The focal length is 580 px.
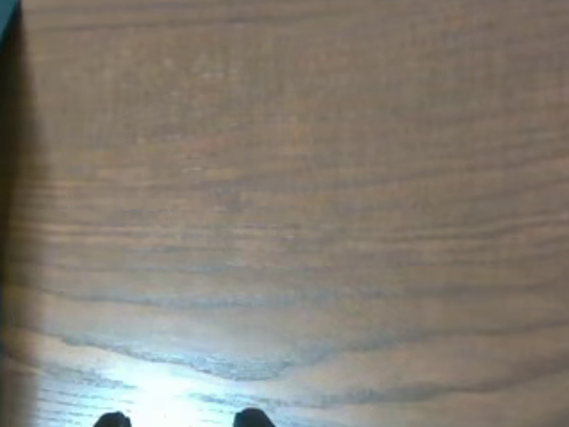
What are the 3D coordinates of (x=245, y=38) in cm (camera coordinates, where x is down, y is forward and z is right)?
(-8.6, 29.1, -2.0)

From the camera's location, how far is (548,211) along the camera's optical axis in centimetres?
26.1

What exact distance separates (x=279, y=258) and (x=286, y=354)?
0.05 meters

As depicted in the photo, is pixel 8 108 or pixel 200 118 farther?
pixel 8 108

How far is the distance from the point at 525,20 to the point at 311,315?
15.5cm

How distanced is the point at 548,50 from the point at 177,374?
222mm

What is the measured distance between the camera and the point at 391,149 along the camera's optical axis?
275 millimetres

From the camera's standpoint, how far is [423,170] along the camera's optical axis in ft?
0.89

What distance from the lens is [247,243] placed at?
11.36 inches

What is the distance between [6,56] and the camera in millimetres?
323

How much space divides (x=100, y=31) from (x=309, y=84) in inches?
4.74

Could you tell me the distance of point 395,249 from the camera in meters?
0.27

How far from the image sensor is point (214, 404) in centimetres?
29.0

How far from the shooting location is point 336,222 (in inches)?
10.99

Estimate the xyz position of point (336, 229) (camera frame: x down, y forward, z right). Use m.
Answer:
(0.008, 0.279, 0.023)

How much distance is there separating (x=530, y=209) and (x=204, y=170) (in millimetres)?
146

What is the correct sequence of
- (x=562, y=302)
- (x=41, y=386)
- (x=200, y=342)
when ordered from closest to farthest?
(x=562, y=302) → (x=200, y=342) → (x=41, y=386)

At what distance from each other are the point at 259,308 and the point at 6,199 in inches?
6.49

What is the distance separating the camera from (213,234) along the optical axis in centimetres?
29.2

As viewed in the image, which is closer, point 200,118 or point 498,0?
point 498,0

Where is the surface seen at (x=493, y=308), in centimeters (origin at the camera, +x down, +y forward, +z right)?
(4.1, 26.4, 8.6)

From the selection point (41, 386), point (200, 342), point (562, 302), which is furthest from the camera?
point (41, 386)

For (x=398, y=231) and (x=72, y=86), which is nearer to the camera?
(x=398, y=231)
